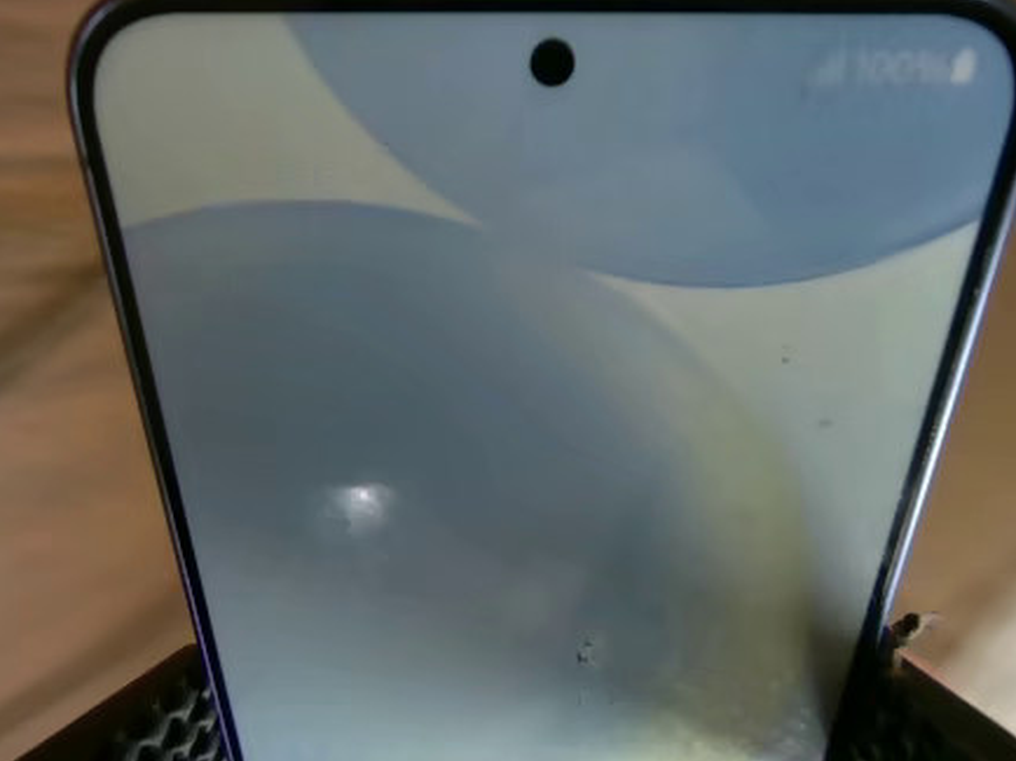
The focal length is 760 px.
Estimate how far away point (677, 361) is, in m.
0.072
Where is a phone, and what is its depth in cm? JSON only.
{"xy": [555, 247], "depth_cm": 6.8}
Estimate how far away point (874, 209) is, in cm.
6.5
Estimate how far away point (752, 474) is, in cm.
7.6
